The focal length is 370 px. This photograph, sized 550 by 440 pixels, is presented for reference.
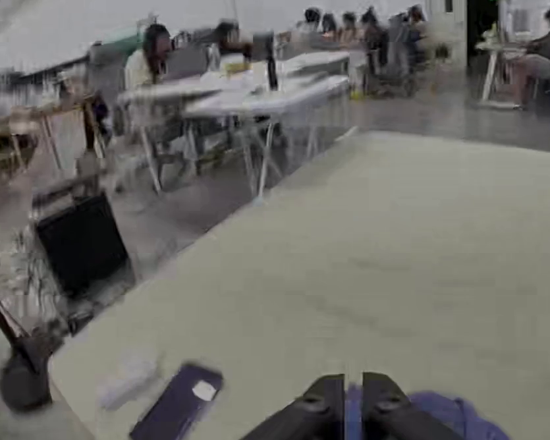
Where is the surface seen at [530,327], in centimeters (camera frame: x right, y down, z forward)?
(40.3, 17.9, 49.1)

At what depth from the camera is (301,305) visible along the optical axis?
664 millimetres

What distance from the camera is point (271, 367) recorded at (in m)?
0.550

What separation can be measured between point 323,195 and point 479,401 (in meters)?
0.722

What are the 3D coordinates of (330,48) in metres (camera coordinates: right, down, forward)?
(0.677, -2.276, 4.598)

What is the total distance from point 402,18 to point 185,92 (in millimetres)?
3482

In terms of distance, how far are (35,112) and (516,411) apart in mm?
3989

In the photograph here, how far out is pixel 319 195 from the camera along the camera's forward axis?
105.1 cm

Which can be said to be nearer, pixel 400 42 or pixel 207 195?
pixel 207 195

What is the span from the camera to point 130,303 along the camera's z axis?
0.749m

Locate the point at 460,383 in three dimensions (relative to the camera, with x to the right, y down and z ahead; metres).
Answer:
(0.248, 0.232, 0.446)

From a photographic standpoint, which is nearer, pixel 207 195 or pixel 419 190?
pixel 419 190

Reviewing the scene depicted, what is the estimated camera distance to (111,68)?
257.1 cm

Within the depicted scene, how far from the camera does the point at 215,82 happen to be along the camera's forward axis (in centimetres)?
186.6

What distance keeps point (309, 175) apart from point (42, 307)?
1.617 metres

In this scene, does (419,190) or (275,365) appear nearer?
(275,365)

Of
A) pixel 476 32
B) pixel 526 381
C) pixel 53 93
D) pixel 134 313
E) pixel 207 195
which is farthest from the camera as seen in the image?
pixel 476 32

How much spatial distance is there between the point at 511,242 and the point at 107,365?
0.837 metres

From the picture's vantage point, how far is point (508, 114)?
10.921 feet

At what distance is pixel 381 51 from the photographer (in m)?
4.302

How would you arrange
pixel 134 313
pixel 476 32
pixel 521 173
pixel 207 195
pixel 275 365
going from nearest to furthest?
pixel 275 365 → pixel 134 313 → pixel 521 173 → pixel 207 195 → pixel 476 32

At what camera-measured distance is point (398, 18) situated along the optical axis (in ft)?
13.079

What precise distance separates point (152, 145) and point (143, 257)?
106.7 cm
